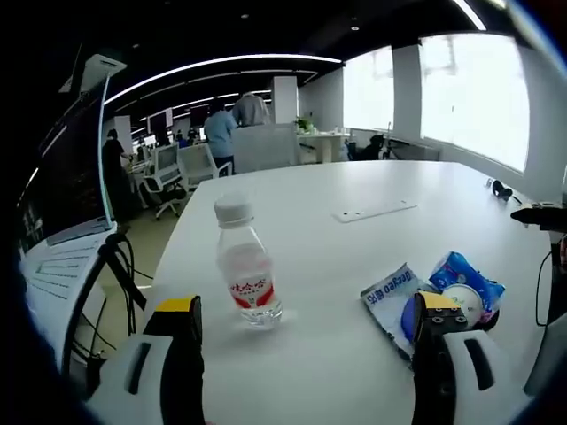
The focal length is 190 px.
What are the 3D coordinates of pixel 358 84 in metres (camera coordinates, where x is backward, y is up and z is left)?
(-3.254, 2.965, -1.259)

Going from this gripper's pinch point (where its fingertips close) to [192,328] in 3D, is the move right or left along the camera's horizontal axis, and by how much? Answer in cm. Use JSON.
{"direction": "left", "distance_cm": 5.0}

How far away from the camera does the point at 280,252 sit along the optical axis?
1.186 ft

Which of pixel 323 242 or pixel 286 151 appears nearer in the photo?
pixel 323 242

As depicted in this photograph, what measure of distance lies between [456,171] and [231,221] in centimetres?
158.3

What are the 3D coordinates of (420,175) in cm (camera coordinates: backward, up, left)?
(-84.3, 22.7, -63.6)

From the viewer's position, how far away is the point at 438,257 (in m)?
0.313

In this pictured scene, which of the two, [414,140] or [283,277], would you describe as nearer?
[283,277]

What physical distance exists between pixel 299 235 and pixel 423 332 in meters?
0.358

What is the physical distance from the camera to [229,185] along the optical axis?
2.451 ft

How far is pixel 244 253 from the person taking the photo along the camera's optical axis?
156mm

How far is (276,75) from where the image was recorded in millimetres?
4439

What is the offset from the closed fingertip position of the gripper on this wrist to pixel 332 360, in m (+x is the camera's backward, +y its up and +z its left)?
(-0.050, -0.120, -0.040)

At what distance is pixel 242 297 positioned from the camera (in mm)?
168

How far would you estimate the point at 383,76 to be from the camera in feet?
8.385

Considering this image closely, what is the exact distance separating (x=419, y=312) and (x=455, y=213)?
60.4 centimetres

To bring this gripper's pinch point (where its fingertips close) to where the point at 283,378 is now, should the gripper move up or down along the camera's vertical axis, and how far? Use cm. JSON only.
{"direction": "down", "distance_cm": 13.3}

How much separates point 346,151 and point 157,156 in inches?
101.13

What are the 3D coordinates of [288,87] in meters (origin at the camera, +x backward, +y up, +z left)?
(-4.691, 3.980, 0.404)

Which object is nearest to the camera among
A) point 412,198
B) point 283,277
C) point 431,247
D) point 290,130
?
point 283,277

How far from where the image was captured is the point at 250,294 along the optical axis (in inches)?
6.60

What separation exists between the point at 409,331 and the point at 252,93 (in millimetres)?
2770

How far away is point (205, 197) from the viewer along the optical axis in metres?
0.651

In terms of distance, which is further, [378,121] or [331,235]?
[378,121]

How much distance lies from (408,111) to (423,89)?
0.492m

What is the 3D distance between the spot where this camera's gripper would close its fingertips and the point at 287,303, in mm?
154

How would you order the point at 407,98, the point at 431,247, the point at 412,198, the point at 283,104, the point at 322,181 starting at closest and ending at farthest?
1. the point at 431,247
2. the point at 412,198
3. the point at 322,181
4. the point at 407,98
5. the point at 283,104
